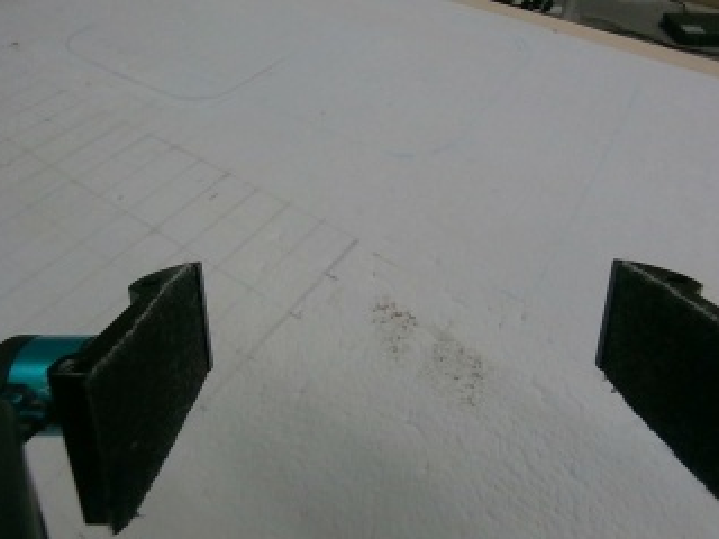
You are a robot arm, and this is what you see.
how far away is pixel (183, 46) from the camera in this shot
Answer:
approximately 0.330m
Under 0.2m from the camera, pixel (437, 382)? (Y/N)
Answer:
Y
Which is the far one, pixel (421, 288) or pixel (279, 194)?
Answer:
pixel (279, 194)
